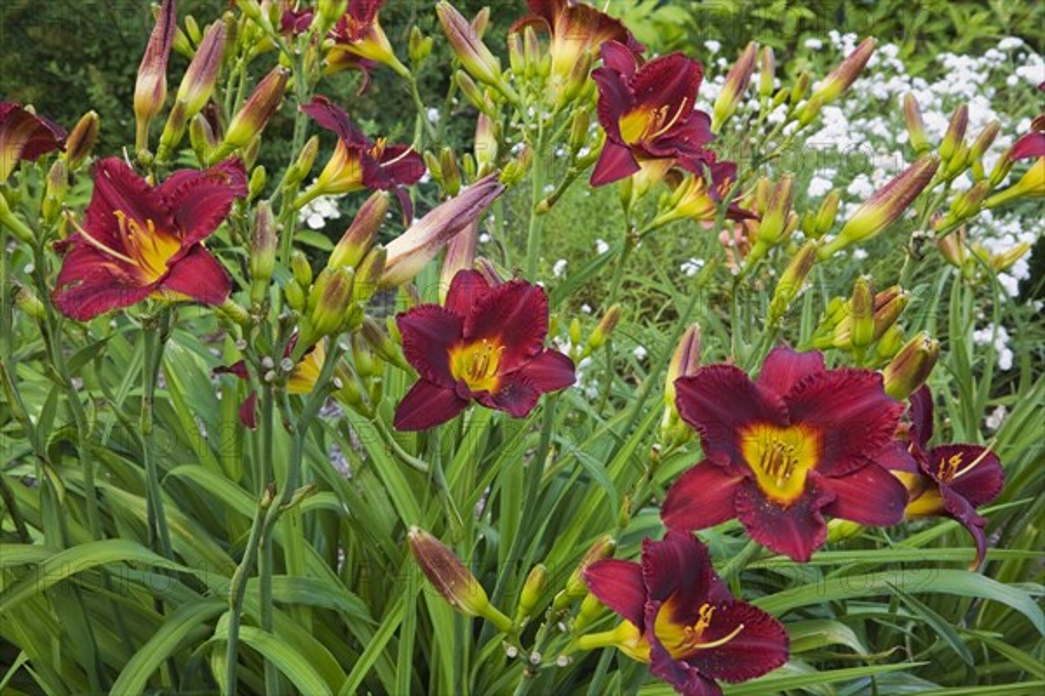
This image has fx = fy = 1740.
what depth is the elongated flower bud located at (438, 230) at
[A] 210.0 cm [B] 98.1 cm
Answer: B
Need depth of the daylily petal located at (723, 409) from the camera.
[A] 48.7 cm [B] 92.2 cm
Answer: B
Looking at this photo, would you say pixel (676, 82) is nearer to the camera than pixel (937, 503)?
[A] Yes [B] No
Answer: B
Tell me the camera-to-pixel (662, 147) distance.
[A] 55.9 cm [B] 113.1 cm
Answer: B
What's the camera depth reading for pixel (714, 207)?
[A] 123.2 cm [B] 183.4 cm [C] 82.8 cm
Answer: A
